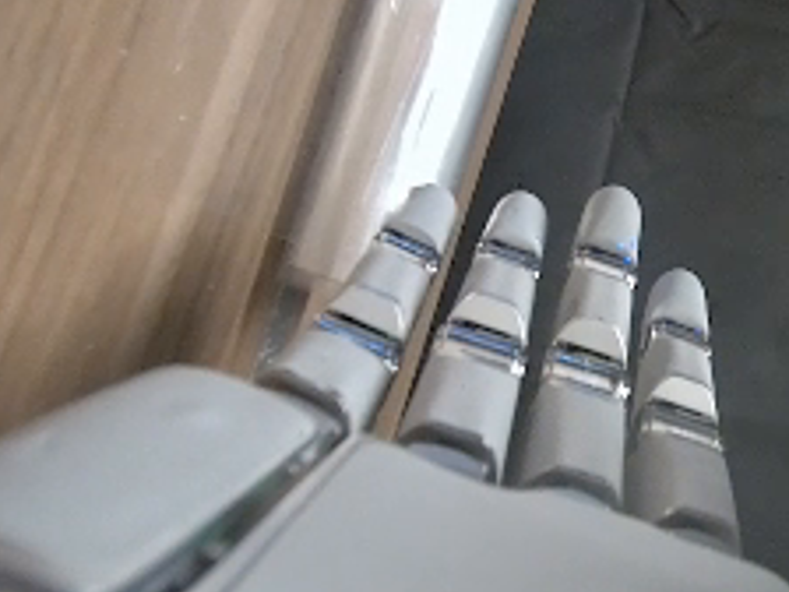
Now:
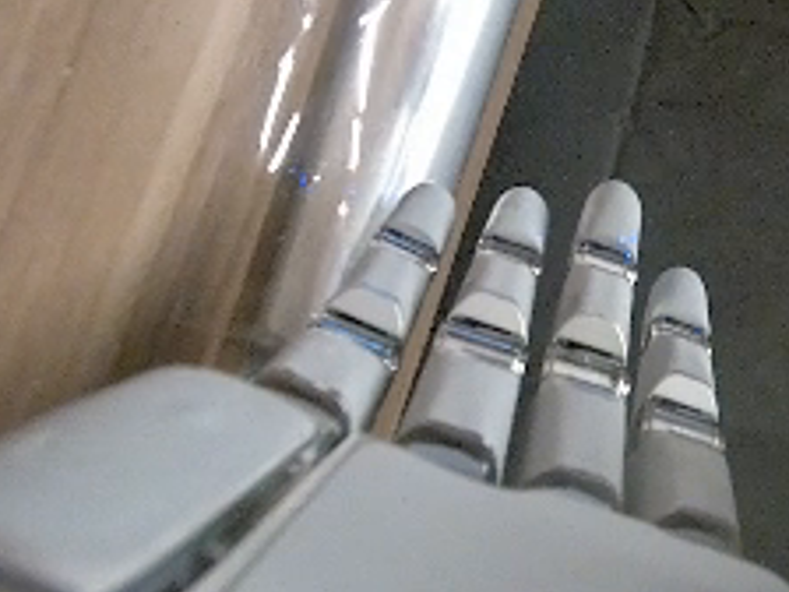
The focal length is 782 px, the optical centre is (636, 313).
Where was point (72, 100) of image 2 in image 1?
[126, 80]
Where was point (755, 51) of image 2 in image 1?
[743, 49]
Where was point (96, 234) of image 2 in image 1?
[143, 208]
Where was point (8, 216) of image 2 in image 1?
[71, 186]
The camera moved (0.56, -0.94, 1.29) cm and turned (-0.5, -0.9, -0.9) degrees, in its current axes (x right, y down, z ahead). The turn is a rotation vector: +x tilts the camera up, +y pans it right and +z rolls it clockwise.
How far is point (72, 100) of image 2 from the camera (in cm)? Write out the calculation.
Match in image 1: (126, 80)
Lens distortion: small, but non-square pixels can throw off triangulation
Depth by eye ≈ 14.3 cm
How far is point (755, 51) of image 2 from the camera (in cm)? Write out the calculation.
Match in image 1: (743, 49)
Lens distortion: small, but non-square pixels can throw off triangulation
Depth by eye ≈ 57.5 cm
